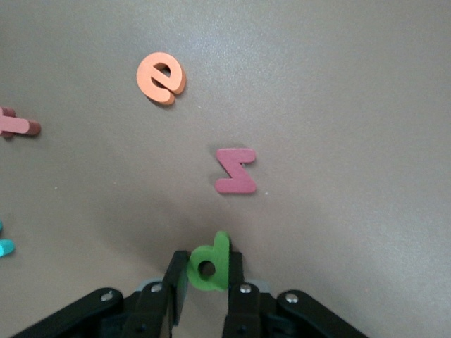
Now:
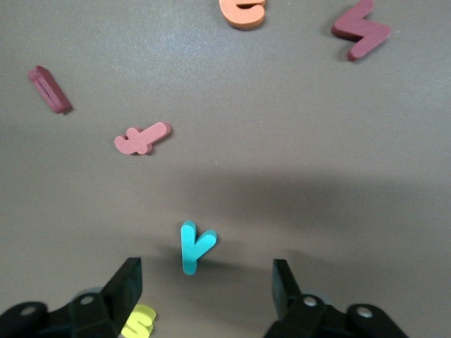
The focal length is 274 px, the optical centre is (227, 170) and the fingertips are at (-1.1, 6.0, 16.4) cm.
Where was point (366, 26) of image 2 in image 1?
[238, 171]
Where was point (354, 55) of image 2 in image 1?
[217, 188]
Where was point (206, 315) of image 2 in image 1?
out of view
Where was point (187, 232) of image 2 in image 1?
out of view
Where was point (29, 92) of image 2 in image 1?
out of view
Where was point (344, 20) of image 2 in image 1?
[226, 153]
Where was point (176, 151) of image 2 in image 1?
[30, 153]
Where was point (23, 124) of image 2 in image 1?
out of view
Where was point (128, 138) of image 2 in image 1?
out of view
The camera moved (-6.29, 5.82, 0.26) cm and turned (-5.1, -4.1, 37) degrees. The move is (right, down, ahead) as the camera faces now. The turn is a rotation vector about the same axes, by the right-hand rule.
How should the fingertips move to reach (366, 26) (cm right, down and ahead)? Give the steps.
Match in image 1: (238, 171)
Lens distortion: small
Without the rotation = (238, 171) rotated by (5.1, 4.1, -37) degrees = (247, 135)
Disparity in x = 247 - 366 = -119 px
Pixels from centre = 247 - 227 = 20 px
Depth = (focal length * move right - pixels from centre * move ahead) / disparity = (274 * (-6.29) - 20 * 0.26) / (-119) = (-1723.46 - 5.2) / (-119) = -1728.66 / (-119) = 14.5 cm
Right of the camera ≈ 7.5 cm
Down from the camera ≈ -7.7 cm
From the fingertips = (right, down, depth) - fingertips = (7.5, -7.7, 14.5) - (-1.1, 6.0, 16.4) = (8.6, -13.7, -1.9) cm
Would the fingertips close on that exact spot? no
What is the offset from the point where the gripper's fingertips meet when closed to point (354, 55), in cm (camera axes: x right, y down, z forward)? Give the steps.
Match in image 1: (217, 188)
Lens distortion: small
Without the rotation = (217, 188) rotated by (5.1, 4.1, -37) degrees = (241, 162)
Disparity in x = 241 - 354 = -113 px
Pixels from centre = 241 - 227 = 14 px
Depth = (focal length * move right - pixels from centre * move ahead) / disparity = (274 * (-6.29) - 14 * 0.26) / (-113) = (-1723.46 - 3.64) / (-113) = -1727.1 / (-113) = 15.3 cm
Right of the camera ≈ 7.2 cm
Down from the camera ≈ -6.4 cm
From the fingertips = (right, down, depth) - fingertips = (7.2, -6.4, 15.3) - (-1.1, 6.0, 16.4) = (8.3, -12.4, -1.1) cm
Would the fingertips close on that exact spot? no
